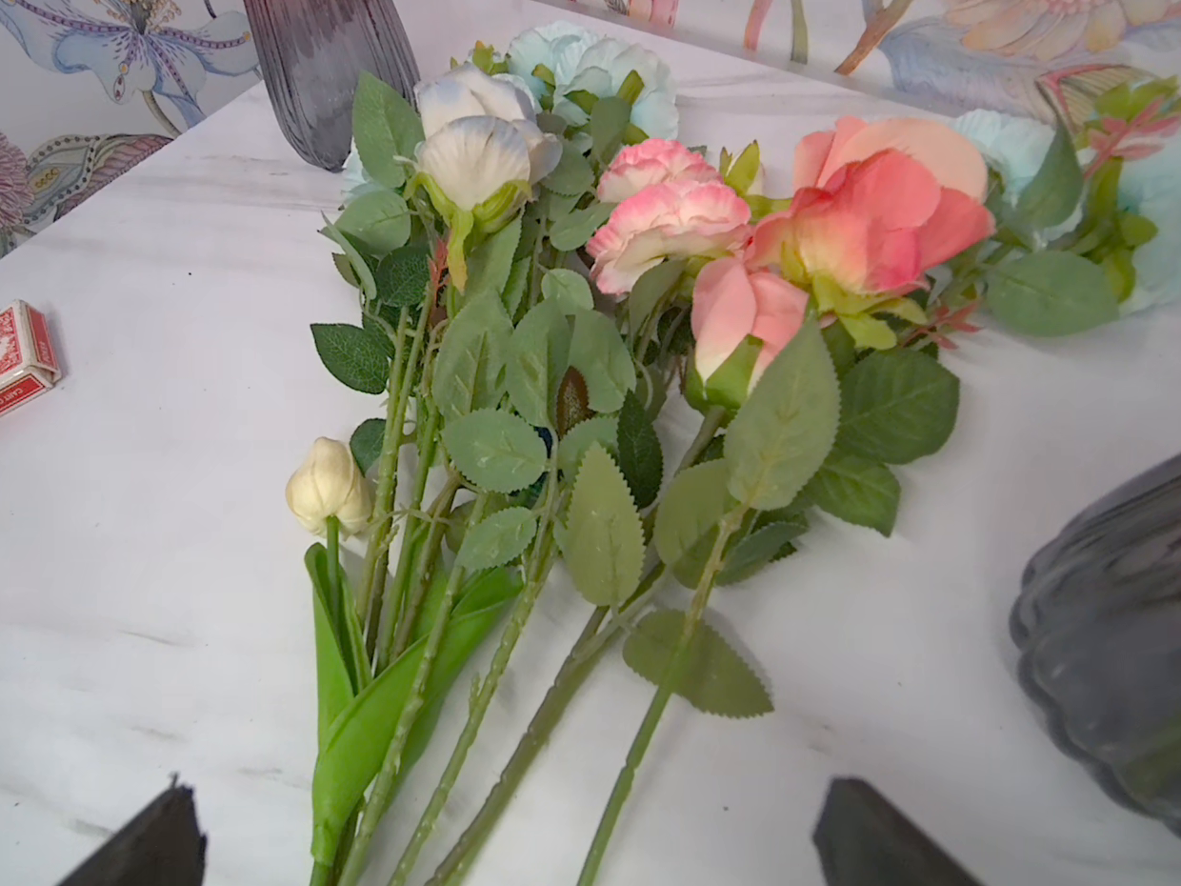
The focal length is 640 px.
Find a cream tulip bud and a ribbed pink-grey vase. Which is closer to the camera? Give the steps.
Cream tulip bud: at (328, 487), depth ~ 27.4 cm
Ribbed pink-grey vase: at (328, 30), depth ~ 38.2 cm
Depths: 27.4 < 38.2
Answer: cream tulip bud
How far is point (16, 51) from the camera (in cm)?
48.0
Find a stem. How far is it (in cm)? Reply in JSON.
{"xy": [728, 527], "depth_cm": 22.0}
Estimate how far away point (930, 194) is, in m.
0.21
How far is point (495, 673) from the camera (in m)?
0.23
